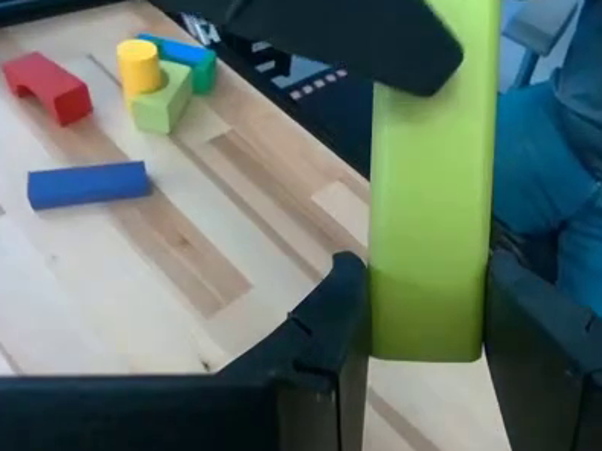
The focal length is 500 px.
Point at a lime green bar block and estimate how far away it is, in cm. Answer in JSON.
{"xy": [430, 130], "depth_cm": 9.5}
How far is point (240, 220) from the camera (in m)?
0.373
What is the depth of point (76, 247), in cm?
32.7
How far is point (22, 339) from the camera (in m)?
0.282
